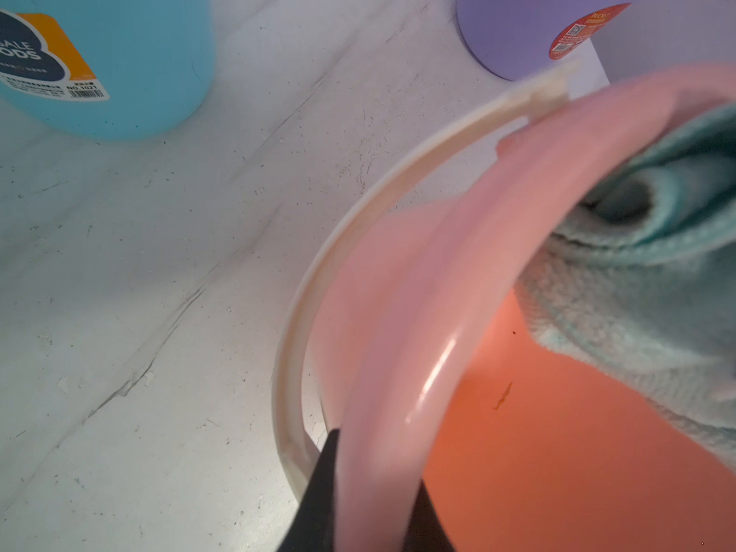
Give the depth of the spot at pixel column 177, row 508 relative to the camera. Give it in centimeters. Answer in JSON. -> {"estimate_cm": 24.6}
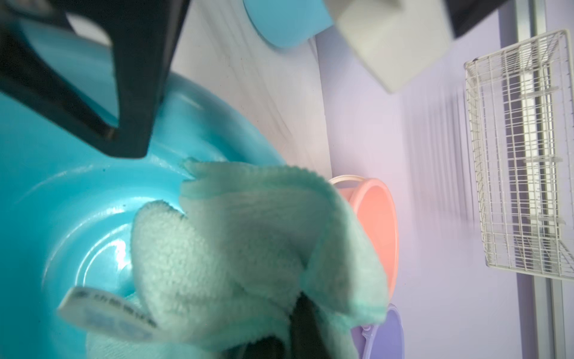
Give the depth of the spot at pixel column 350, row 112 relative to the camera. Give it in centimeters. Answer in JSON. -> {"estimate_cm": 55.2}
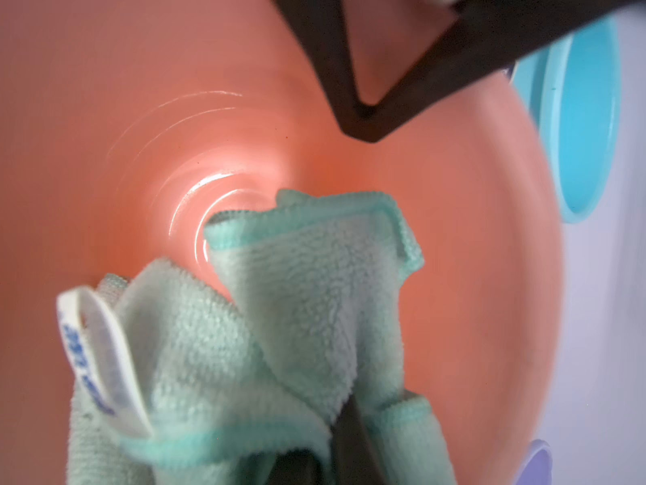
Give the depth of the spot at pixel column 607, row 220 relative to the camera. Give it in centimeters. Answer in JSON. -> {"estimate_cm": 42.2}
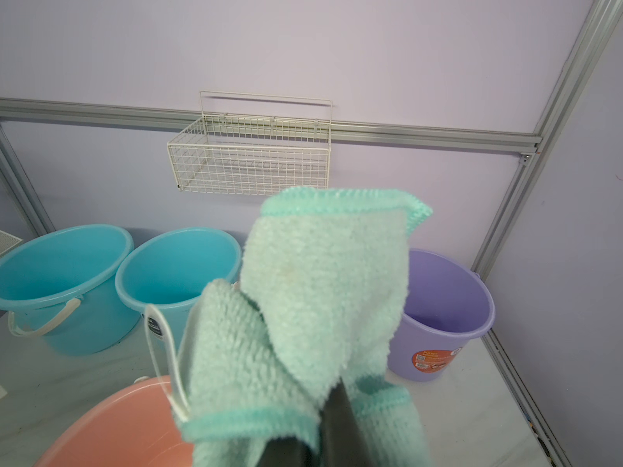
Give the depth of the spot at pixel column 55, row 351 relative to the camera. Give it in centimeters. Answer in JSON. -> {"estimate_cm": 54.8}
